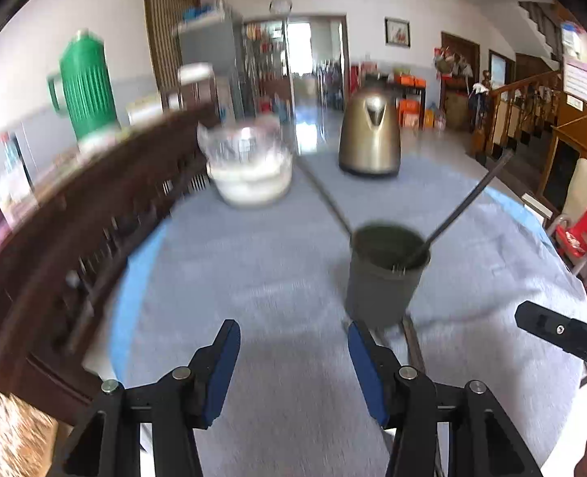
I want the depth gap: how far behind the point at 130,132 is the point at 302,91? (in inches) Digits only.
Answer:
146.1
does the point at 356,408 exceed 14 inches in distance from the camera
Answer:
Nope
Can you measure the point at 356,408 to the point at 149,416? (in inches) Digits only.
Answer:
8.1
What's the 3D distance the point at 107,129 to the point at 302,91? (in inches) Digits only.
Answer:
177.9
